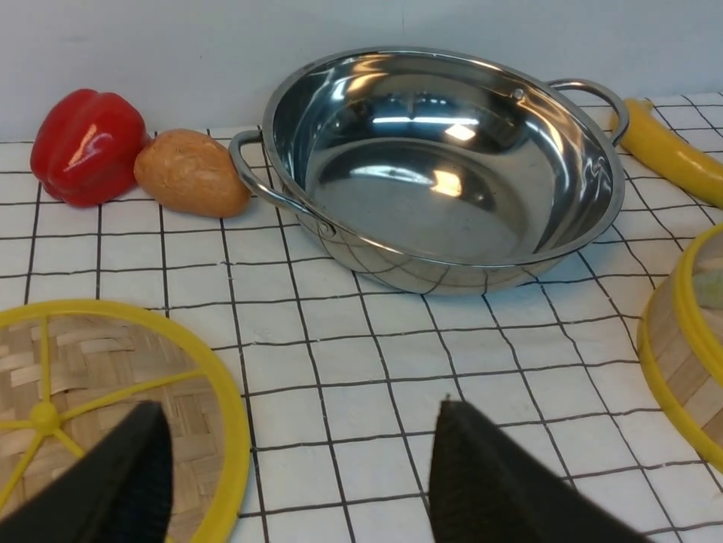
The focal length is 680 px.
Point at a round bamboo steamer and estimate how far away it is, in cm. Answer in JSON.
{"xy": [0, 406], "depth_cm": 37.7}
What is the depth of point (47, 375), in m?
0.393
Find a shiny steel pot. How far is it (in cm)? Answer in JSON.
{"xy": [448, 170], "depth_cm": 60.5}
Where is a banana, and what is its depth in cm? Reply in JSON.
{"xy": [682, 164], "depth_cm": 62.4}
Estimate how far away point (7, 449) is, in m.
0.359
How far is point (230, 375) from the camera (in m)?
0.424
